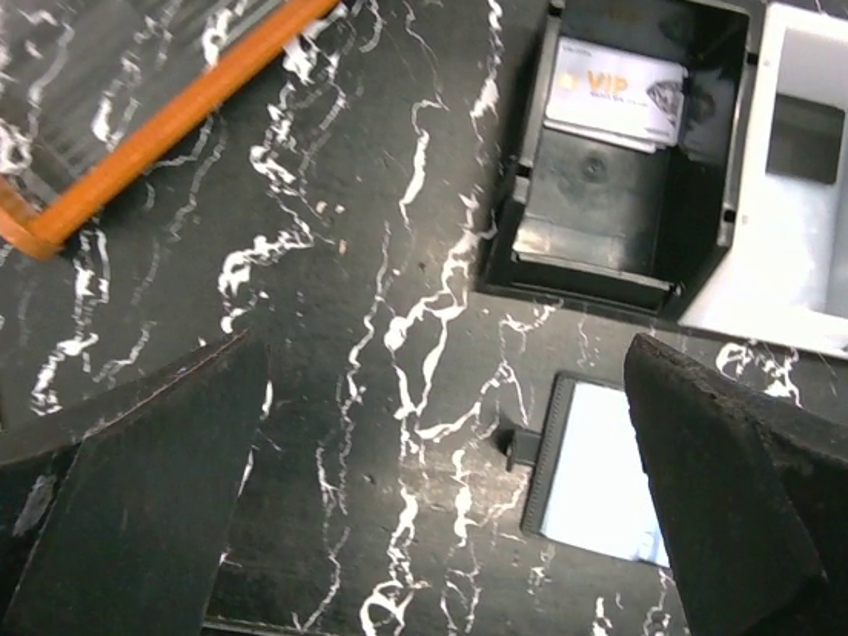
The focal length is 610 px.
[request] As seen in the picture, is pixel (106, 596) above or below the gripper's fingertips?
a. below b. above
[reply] a
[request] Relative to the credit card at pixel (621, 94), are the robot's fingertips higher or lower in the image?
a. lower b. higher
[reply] a
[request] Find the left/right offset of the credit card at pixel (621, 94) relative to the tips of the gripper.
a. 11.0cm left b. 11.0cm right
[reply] b
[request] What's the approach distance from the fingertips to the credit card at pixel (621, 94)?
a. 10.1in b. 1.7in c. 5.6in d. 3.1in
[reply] a
